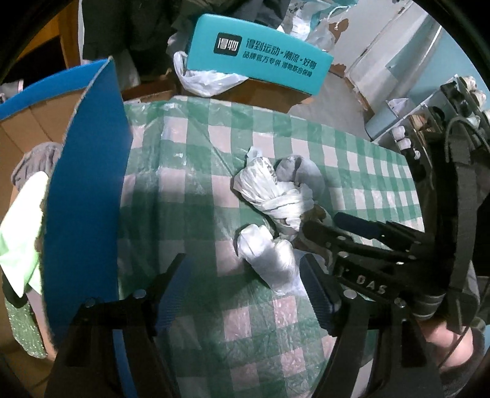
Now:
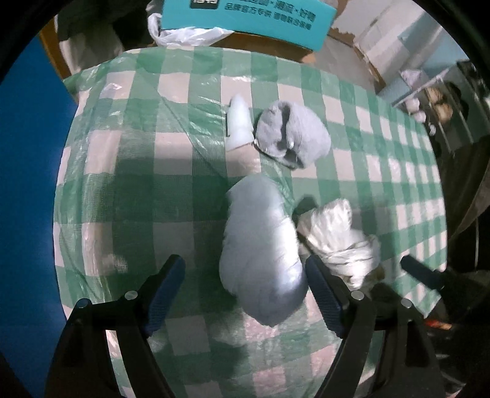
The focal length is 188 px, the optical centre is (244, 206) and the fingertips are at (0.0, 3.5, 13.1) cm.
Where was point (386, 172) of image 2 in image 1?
[369, 201]
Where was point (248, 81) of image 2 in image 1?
[271, 136]
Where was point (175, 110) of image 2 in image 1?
[223, 158]
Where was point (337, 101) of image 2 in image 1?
[333, 149]
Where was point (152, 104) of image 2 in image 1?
[206, 151]
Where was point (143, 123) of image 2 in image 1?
[201, 166]
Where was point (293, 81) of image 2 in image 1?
[302, 135]
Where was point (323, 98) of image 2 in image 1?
[322, 147]
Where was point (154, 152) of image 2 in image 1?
[212, 190]
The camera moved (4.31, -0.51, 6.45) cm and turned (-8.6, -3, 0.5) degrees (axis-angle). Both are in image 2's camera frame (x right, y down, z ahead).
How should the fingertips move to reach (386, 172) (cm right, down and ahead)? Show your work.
Match in image 1: (369, 201)
Lens distortion: too large to triangulate
Depth ≈ 20.5 cm
Right of the camera ≈ 20.0 cm
Down from the camera ≈ -4.8 cm
From the fingertips = (right, down, depth) − fingertips = (20.0, -4.8, 20.5) − (0.0, 3.5, 13.1) = (20.0, -8.3, 7.4) cm
Between the fingers? no
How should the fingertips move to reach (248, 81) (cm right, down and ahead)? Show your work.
Match in image 1: (271, 136)
Lens distortion: large, but it mostly cancels out here
Without the rotation = (271, 136) rotated by (8.6, 3, -0.5) degrees = (283, 101)
Shift in x = 283 − 248 = 35 px
Pixels from centre = 283 − 244 = 39 px
Depth = (focal length × move right − pixels from centre × move ahead) / shift = (188 × 4.31 − 39 × 6.45) / 35 = (810.28 − 251.55) / 35 = 558.73 / 35 = 16.0 cm
Right of the camera ≈ 0.5 cm
Down from the camera ≈ -12.8 cm
From the fingertips = (right, down, depth) − fingertips = (0.5, -12.8, 16.0) − (0.0, 3.5, 13.1) = (0.5, -16.3, 2.9) cm
Between the fingers? no
